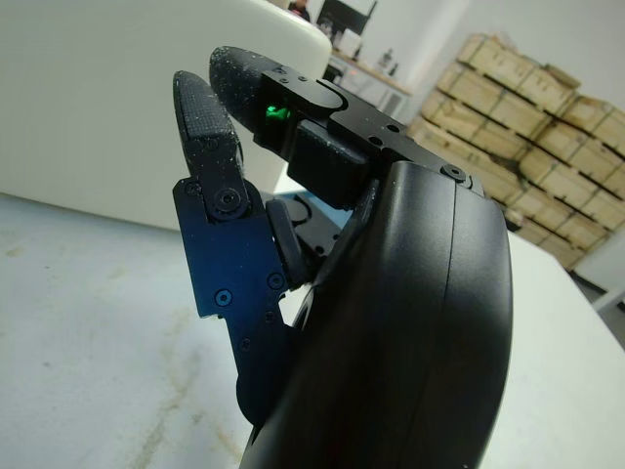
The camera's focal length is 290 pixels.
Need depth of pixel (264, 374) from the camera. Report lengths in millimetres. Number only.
72

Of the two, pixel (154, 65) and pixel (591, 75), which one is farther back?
pixel (591, 75)

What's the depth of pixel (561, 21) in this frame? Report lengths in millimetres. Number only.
2522

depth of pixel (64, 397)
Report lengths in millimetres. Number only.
129

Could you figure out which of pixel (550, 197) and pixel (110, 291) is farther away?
pixel (550, 197)

